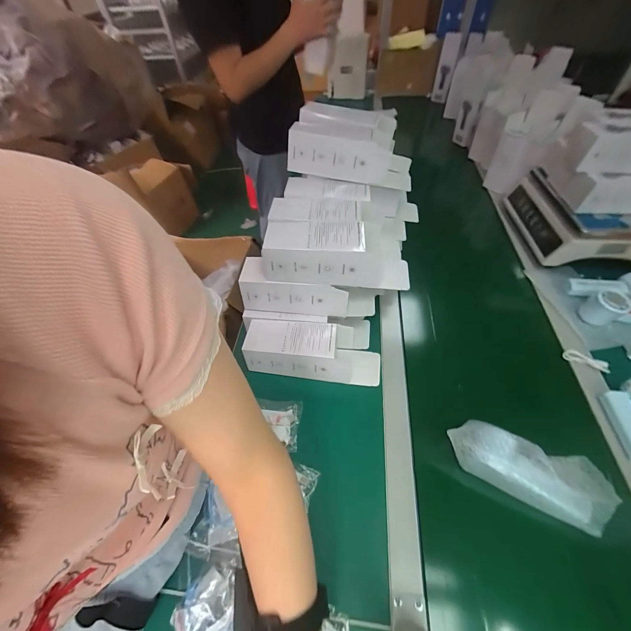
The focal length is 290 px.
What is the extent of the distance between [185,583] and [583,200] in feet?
3.198

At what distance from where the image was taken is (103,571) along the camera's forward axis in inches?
8.35

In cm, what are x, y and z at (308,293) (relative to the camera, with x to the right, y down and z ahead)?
(-1.3, -3.9, 52.4)

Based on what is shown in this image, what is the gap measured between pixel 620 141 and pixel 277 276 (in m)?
0.730

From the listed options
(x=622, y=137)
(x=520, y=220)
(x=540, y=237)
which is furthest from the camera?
(x=520, y=220)

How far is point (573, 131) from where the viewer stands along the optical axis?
0.714 m

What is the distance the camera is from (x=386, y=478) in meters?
0.456

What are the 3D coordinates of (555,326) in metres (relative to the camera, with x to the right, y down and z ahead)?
(0.543, 0.025, 0.661)

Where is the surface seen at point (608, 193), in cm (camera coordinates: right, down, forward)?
(62.4, -25.9, 62.4)

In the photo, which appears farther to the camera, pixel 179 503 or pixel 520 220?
pixel 520 220

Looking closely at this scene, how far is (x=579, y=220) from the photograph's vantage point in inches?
25.54

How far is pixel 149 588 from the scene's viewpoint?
325 mm

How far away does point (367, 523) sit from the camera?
43.8 cm

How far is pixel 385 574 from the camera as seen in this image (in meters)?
0.399

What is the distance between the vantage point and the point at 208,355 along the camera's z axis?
0.184 meters

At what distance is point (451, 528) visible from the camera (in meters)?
0.564

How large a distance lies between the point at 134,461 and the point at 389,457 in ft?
1.338

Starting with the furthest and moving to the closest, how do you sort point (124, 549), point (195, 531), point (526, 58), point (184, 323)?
point (526, 58), point (195, 531), point (124, 549), point (184, 323)

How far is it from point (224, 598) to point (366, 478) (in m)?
0.238

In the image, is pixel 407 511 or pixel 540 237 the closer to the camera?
pixel 407 511

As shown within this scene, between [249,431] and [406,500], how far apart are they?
12.63 inches

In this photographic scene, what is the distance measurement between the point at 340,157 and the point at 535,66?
3.586ft

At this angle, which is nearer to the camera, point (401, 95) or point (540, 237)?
point (540, 237)
